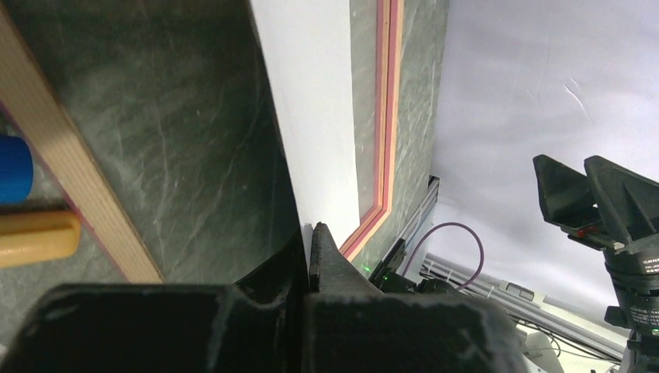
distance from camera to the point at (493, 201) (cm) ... 73.4
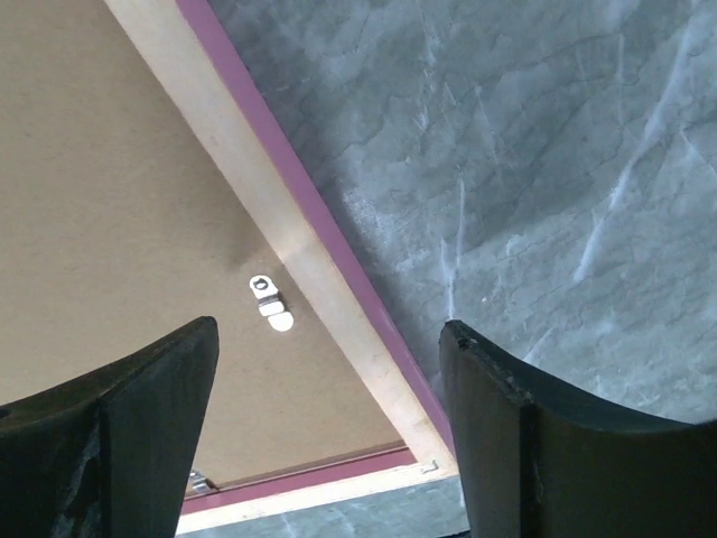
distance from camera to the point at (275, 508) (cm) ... 23.4
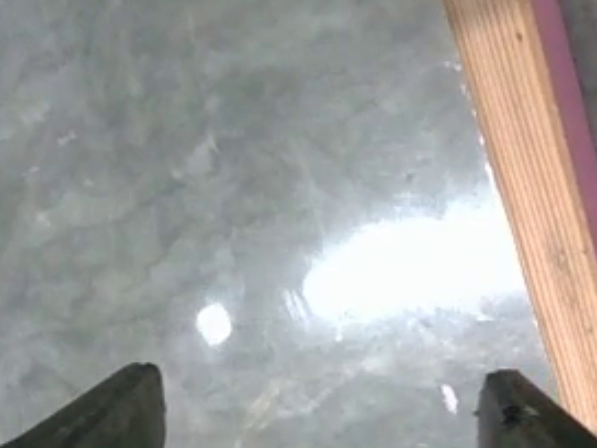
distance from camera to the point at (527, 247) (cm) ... 18.9
